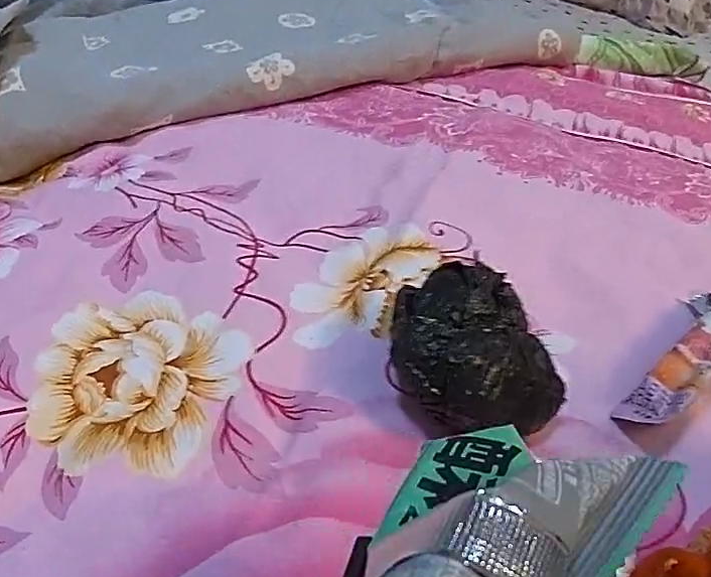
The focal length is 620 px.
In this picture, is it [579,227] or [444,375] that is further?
[579,227]

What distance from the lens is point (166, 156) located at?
17.57 inches

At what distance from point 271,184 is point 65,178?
15.6cm

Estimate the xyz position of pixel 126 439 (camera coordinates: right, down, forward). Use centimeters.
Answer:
(-9.9, 5.9, 24.4)

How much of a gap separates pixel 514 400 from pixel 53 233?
29.3 centimetres

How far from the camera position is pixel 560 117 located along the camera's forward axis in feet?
1.885

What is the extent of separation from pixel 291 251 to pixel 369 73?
292 mm

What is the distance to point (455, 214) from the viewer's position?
40.0cm

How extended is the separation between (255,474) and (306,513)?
0.029 meters

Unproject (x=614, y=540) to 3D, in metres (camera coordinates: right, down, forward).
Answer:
(0.043, 0.042, 0.092)

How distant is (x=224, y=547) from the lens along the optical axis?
20.6 centimetres

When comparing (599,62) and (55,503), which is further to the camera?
(599,62)

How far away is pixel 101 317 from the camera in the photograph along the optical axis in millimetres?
302

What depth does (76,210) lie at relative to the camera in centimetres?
38.1

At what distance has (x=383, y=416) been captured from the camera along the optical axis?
0.266 meters

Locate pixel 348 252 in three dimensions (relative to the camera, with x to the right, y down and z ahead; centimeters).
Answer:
(-0.4, -2.1, 36.2)

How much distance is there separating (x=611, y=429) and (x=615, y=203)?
0.228m

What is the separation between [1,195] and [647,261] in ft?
1.492

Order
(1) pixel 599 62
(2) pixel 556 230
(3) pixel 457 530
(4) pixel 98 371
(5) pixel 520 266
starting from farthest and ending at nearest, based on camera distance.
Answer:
(1) pixel 599 62, (2) pixel 556 230, (5) pixel 520 266, (4) pixel 98 371, (3) pixel 457 530

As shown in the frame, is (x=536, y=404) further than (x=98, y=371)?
No

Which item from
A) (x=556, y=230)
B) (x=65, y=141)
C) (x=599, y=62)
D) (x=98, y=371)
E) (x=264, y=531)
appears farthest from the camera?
(x=599, y=62)

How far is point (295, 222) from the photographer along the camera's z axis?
1.274 feet

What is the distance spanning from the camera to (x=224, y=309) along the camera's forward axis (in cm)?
31.7
